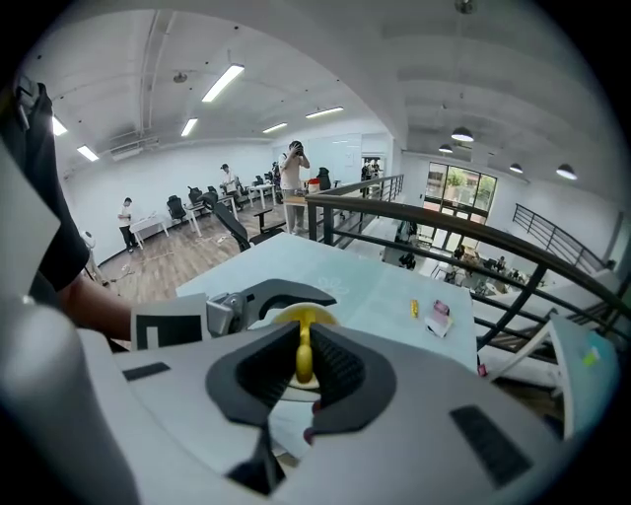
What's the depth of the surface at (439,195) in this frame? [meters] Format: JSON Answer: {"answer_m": 4.607}
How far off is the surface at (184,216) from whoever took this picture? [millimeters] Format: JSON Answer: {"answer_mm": 4273}
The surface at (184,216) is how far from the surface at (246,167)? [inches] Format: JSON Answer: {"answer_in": 117.8}
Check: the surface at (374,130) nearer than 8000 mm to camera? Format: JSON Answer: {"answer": true}
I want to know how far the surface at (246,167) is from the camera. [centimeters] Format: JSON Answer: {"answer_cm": 521.5}
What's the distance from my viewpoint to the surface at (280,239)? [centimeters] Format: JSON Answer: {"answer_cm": 99.7}
